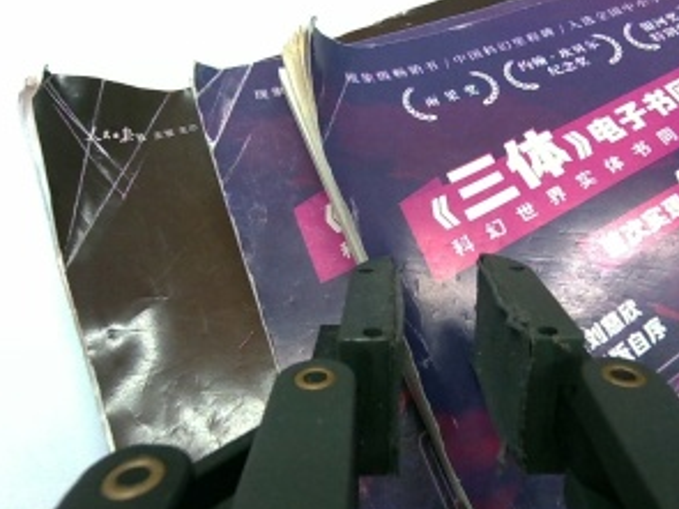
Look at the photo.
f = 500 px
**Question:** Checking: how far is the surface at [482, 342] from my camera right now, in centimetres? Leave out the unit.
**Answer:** 8.9

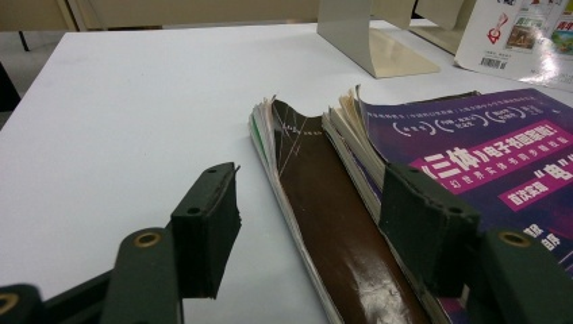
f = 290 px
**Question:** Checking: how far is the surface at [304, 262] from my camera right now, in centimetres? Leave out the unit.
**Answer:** 12.6

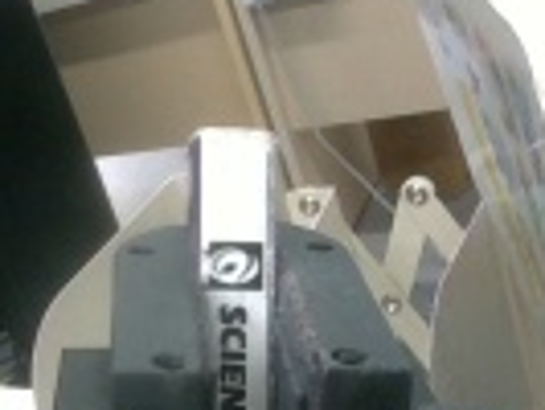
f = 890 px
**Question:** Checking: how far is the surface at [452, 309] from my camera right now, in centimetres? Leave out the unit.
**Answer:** 31.8

